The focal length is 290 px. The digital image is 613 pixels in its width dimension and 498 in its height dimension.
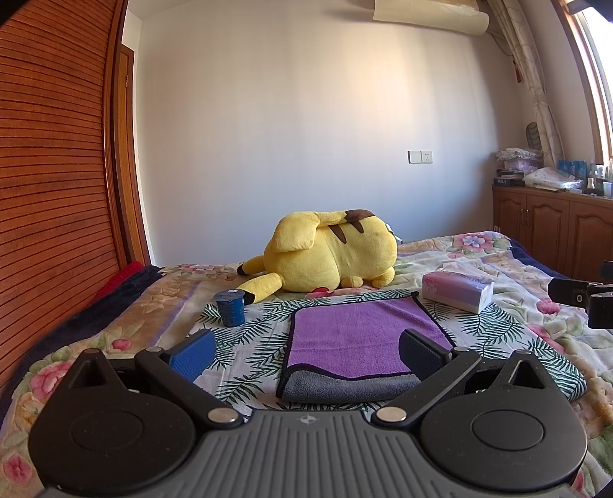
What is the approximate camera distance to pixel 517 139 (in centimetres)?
155.8

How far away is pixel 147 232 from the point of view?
1759 mm

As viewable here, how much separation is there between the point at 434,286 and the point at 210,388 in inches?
19.43

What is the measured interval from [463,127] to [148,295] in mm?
2016

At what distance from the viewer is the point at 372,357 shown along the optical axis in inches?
16.81

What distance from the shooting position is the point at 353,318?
563 mm

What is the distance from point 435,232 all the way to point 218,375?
1.736m

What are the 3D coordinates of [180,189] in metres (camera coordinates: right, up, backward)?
(-0.852, 0.505, -1.701)

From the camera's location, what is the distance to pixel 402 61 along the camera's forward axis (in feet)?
4.792

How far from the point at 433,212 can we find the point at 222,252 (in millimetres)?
1426

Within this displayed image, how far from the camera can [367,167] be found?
167.7cm

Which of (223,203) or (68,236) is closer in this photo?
(68,236)

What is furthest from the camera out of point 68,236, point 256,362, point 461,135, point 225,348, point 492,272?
point 461,135

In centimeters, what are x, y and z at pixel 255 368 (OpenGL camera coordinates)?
(-8.7, -16.5, -43.1)

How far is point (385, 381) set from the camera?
0.353 m

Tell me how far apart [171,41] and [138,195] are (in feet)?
3.856

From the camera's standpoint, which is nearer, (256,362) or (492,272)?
(256,362)

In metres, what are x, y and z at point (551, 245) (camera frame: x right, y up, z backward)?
(1.336, 0.112, -1.149)

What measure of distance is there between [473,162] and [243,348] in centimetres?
189.6

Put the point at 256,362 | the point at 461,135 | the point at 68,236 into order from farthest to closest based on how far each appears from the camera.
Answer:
the point at 461,135
the point at 68,236
the point at 256,362

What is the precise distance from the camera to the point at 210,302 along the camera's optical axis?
2.428ft

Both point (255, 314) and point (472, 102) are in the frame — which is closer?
point (255, 314)

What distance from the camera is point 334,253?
77.8 centimetres
